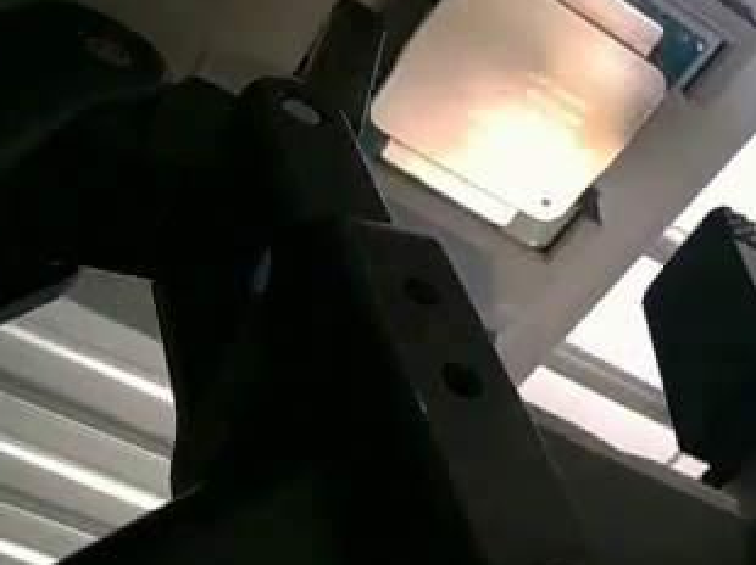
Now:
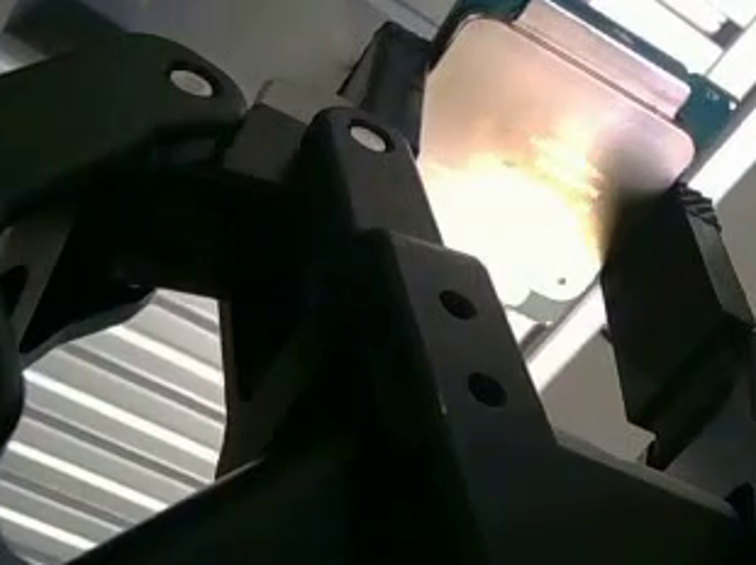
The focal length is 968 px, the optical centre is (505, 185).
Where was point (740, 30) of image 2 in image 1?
out of view
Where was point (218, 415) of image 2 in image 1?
out of view
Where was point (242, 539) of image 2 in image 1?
on the gripper
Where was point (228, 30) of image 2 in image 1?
hidden
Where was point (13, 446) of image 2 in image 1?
out of view
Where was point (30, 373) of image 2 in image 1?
out of view
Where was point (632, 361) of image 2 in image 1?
on the gripper
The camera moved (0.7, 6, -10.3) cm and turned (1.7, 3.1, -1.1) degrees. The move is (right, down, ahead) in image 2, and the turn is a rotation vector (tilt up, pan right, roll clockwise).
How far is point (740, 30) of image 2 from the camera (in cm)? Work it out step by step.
Same point in image 1: out of view, so can't triangulate
Depth ≈ 31.3 cm
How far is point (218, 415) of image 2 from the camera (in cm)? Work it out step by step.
Same point in image 1: out of view, so can't triangulate
Depth ≈ 38.7 cm
